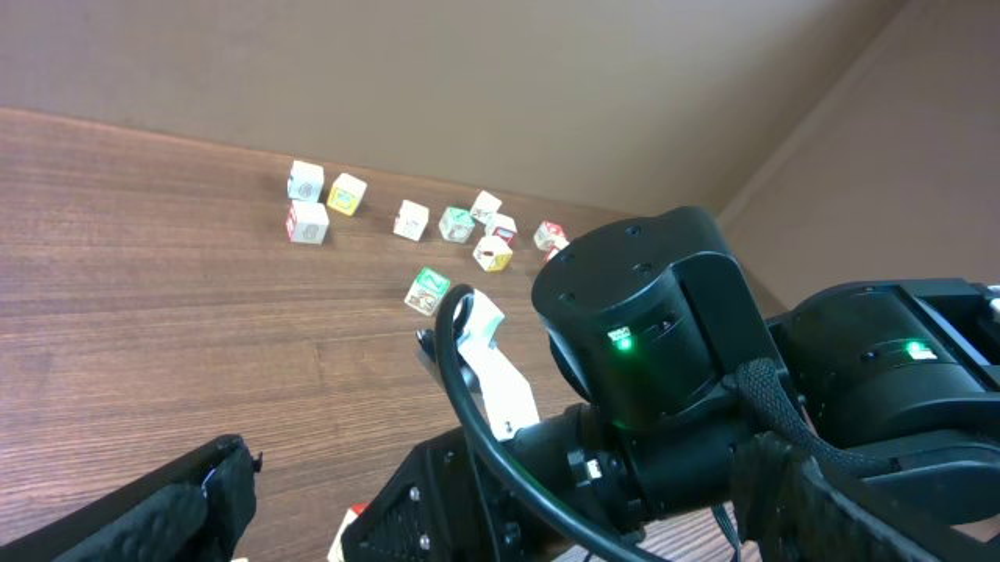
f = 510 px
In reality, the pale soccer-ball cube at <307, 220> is 4cm wide.
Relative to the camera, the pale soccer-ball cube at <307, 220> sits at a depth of 47cm.
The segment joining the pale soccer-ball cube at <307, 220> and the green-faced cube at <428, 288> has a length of 13cm.
